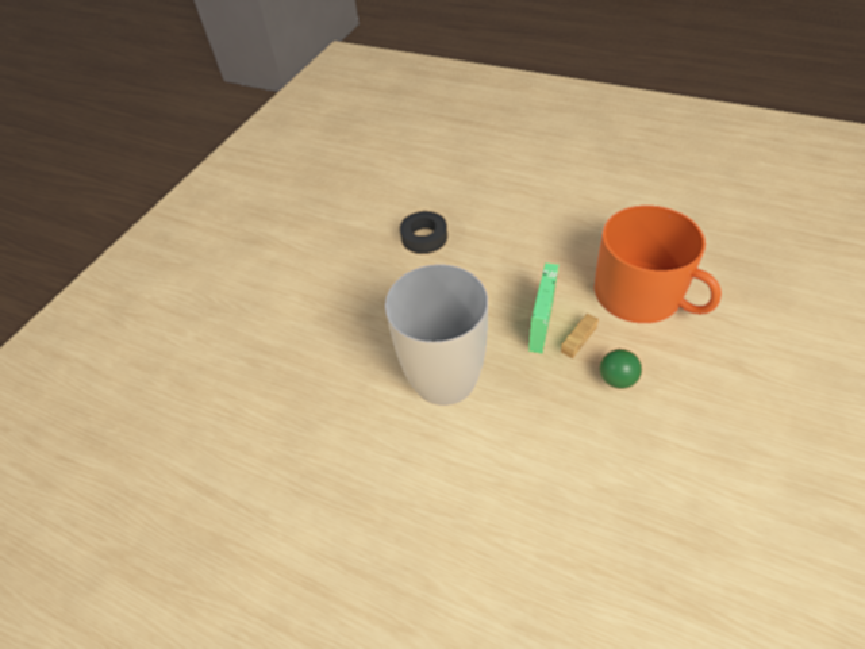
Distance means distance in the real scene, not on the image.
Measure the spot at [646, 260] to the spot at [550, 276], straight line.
roughly 15cm
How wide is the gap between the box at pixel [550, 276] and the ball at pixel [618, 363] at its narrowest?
roughly 6cm
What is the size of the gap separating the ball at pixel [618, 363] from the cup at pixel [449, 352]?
roughly 11cm
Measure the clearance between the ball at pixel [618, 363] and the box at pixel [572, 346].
roughly 3cm
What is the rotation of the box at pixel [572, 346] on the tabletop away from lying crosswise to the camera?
roughly 51 degrees
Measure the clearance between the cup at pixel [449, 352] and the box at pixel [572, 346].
roughly 9cm
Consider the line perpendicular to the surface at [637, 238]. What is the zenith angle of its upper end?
roughly 88 degrees
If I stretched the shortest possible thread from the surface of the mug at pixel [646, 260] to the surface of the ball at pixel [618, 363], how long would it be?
roughly 6cm
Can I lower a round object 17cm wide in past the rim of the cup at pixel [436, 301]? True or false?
false
